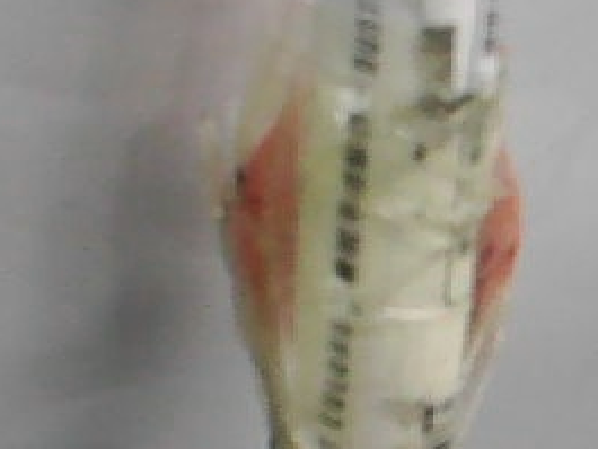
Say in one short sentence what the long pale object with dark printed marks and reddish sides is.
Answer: It can't be identified for certain, but it looks like something pale inside clear, shiny plastic.
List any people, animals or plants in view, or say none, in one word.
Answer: None
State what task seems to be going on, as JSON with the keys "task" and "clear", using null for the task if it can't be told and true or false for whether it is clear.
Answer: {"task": null, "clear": false}
How far apart are the spot at pixel (524, 125) and the spot at (414, 64) in real space, point to point? (Unit: cm) No need to be exact.
Answer: 6 centimetres
